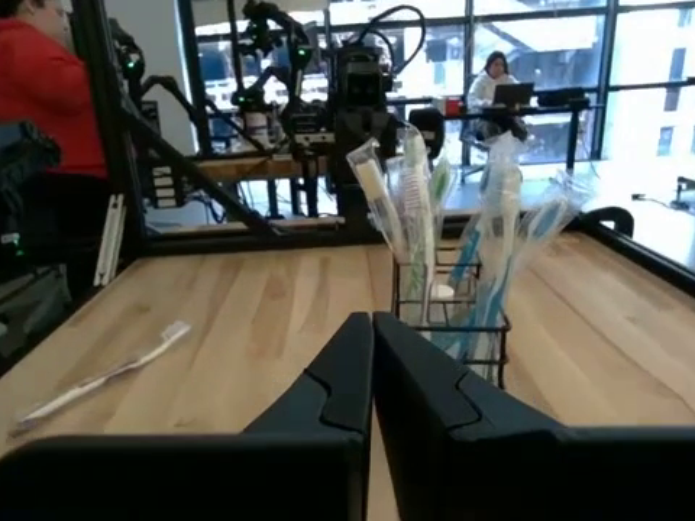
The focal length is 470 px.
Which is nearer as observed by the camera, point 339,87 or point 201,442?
point 201,442

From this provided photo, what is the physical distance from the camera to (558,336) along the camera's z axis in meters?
0.464

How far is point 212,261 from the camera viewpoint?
0.725 m

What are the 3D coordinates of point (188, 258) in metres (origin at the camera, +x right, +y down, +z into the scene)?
(-0.253, -0.003, 0.745)

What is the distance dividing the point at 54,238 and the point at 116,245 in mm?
202

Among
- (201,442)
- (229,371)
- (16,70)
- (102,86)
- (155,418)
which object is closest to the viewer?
(201,442)

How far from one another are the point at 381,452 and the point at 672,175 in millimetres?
4580

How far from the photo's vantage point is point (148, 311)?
56.6cm

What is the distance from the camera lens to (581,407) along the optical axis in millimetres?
364

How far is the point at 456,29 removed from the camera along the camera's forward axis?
13.526 feet

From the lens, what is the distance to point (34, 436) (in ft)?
1.184

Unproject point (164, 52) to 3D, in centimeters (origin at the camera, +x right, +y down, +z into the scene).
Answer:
(-128.1, -145.2, 322.9)

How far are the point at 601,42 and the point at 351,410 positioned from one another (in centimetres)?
494.7

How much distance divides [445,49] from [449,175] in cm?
429.5

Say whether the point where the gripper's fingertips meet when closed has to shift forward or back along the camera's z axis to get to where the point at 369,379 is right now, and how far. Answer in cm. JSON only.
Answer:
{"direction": "back", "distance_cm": 3.6}

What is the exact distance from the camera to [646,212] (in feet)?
11.379

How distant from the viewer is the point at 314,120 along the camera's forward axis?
57.4cm

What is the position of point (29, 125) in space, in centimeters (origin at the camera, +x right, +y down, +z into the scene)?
(-61.2, -26.0, 87.9)

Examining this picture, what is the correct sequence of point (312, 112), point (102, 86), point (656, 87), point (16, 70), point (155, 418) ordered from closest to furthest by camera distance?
point (155, 418) < point (312, 112) < point (102, 86) < point (16, 70) < point (656, 87)

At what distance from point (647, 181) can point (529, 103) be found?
1.188m

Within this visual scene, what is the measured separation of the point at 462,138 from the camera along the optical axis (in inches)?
163.23

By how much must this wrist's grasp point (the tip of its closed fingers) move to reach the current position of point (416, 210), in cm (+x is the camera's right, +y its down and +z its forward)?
(4.1, -5.2, 22.3)

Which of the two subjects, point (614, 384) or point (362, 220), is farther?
point (362, 220)

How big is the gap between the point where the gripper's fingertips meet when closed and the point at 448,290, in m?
0.252

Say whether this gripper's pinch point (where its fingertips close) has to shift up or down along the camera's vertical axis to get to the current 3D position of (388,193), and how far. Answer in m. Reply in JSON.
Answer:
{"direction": "up", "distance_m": 0.067}

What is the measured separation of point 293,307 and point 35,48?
1.605m

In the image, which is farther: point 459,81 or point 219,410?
point 459,81
